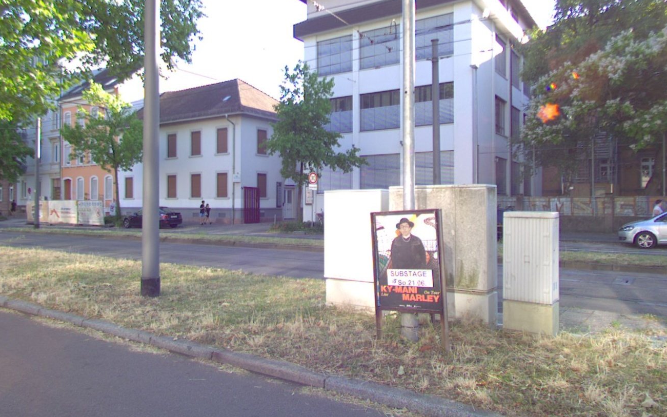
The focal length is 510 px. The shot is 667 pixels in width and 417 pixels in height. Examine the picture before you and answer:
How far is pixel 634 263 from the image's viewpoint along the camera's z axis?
12.2m

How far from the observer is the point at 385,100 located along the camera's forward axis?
102ft

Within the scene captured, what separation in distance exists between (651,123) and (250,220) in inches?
985

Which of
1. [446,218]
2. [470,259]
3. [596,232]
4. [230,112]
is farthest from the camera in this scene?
[230,112]

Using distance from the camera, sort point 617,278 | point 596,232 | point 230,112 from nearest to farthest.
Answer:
1. point 617,278
2. point 596,232
3. point 230,112

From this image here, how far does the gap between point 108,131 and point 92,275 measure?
33523 millimetres

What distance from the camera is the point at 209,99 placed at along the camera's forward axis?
137 feet

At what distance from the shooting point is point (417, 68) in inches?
187

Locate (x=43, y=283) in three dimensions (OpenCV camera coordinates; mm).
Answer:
(-4543, 1151, 7788)

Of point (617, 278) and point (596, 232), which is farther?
point (596, 232)

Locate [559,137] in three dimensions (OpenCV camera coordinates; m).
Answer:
(10.41, -3.23, 24.33)

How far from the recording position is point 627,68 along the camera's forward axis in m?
21.4

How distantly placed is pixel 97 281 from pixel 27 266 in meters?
2.51

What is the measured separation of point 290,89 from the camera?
27990mm

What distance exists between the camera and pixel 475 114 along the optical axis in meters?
28.1

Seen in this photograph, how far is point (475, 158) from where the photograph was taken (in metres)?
28.1

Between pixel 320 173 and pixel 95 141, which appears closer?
pixel 320 173

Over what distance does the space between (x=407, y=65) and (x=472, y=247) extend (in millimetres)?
1951

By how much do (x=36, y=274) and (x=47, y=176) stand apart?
48.1 metres

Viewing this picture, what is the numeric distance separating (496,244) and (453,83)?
24320 mm

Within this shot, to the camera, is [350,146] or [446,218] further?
[350,146]

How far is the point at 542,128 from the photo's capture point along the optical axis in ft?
80.2

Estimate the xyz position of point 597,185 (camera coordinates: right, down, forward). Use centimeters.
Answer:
(1822, -157, 3661)
